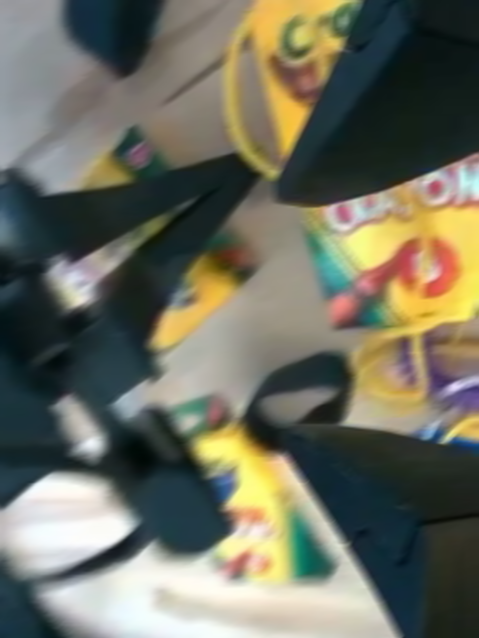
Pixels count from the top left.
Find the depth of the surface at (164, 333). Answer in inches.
about 9.1 inches
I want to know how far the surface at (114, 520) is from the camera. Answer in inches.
about 14.2 inches
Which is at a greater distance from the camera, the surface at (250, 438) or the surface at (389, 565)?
the surface at (250, 438)
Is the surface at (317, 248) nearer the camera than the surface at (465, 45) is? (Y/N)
N
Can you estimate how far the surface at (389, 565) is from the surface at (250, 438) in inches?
about 6.7 inches
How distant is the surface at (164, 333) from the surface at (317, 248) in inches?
about 3.2 inches
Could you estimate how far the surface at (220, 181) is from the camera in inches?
about 6.9 inches
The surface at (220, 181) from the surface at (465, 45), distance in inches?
about 4.6 inches
